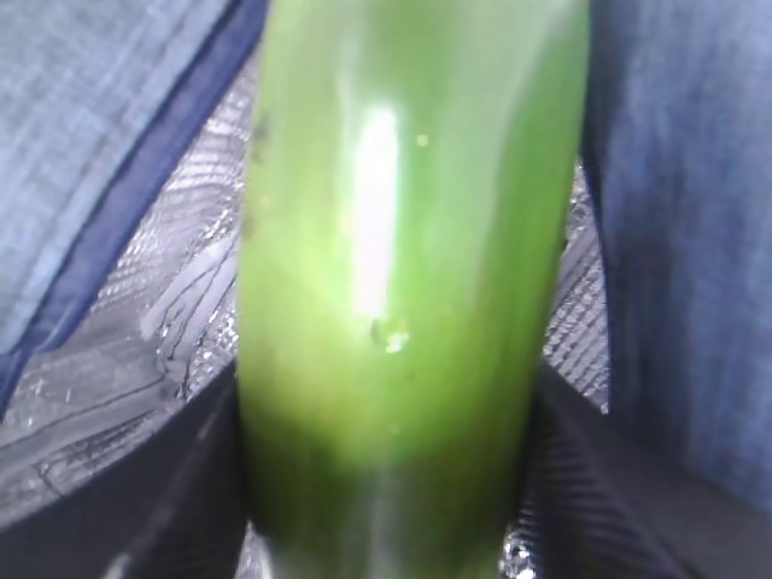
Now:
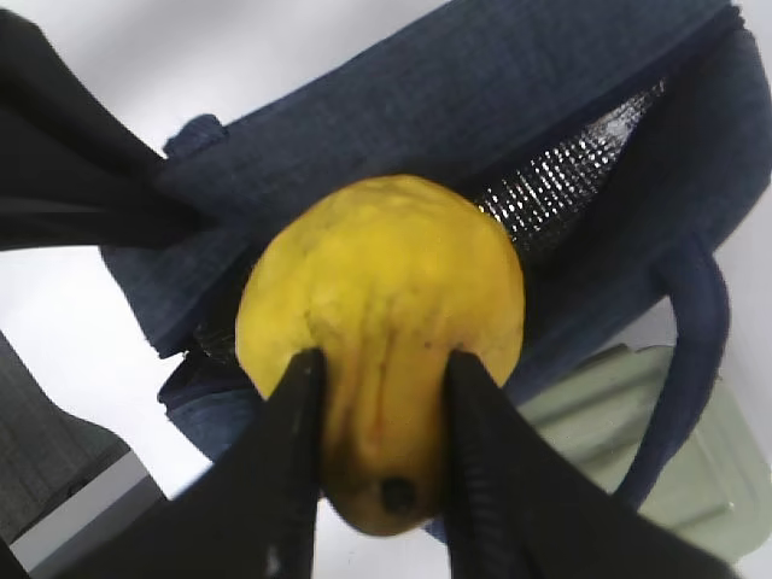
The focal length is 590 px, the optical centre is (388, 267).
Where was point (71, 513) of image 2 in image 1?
out of view
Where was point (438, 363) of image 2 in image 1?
moved
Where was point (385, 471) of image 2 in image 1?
moved
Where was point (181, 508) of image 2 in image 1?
on the gripper
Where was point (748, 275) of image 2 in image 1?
out of view
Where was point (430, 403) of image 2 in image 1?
moved
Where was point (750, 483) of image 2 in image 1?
out of view
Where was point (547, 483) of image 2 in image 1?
on the gripper
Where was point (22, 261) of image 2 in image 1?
out of view
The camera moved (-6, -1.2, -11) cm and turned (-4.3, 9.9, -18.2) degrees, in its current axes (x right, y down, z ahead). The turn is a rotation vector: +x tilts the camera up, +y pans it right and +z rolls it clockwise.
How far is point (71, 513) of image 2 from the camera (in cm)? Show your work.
Match in image 1: out of view, so can't triangulate
Estimated depth ≈ 78.1 cm
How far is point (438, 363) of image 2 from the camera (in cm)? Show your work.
Match in image 1: it moved, so can't triangulate
Estimated depth ≈ 11.0 cm
